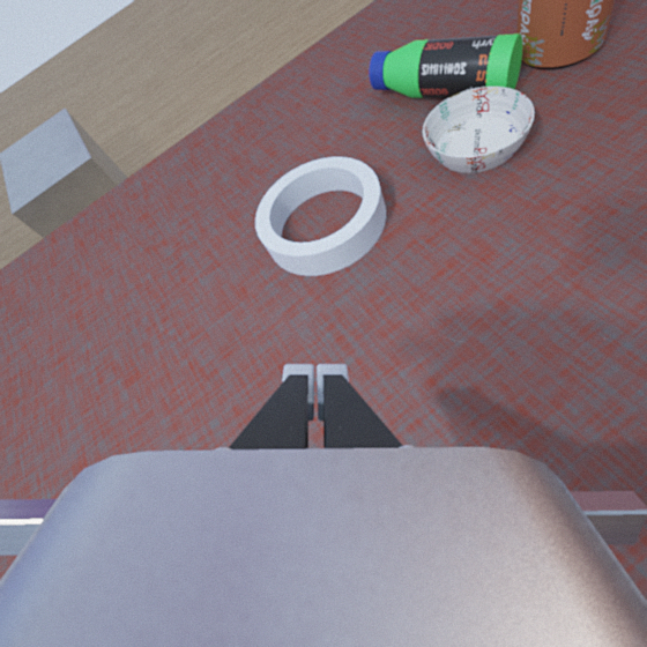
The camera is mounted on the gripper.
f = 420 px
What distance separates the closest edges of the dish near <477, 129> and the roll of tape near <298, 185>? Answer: 0.045 metres
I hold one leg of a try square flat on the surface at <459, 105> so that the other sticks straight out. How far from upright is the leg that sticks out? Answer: 71°
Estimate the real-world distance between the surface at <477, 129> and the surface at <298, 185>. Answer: 0.148 metres
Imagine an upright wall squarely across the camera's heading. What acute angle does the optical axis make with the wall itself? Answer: 35°
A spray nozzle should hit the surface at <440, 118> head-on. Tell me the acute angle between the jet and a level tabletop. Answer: 20°
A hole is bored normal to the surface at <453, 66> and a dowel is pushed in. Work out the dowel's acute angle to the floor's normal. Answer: 53°
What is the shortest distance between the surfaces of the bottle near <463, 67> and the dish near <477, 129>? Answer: 0.004 metres
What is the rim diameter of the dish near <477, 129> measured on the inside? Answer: 0.074 metres
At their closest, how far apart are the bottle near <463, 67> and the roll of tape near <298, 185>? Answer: 0.092 metres
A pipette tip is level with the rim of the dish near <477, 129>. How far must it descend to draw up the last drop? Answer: 0.020 metres
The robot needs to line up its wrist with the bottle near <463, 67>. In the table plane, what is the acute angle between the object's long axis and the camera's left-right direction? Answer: 28°
